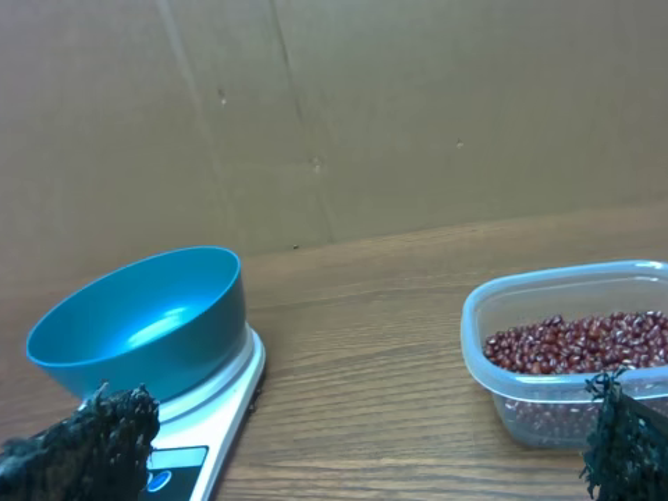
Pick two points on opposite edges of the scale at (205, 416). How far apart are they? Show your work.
Actual size ≈ 5.9 cm
Opposite edges: (168, 400), (237, 434)
Apparent size = √((237 − 168)² + (434 − 400)²) = 77 px
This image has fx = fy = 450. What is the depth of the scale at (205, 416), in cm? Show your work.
Distance = focal length × actual size / apparent size = 450 × 5.9 / 77 = 34.5 cm
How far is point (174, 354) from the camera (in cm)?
31.7
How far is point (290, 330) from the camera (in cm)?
46.9
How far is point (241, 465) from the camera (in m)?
0.323
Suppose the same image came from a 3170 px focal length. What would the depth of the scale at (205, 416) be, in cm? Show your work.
Distance = focal length × actual size / apparent size = 3170 × 5.9 / 77 = 242.9 cm
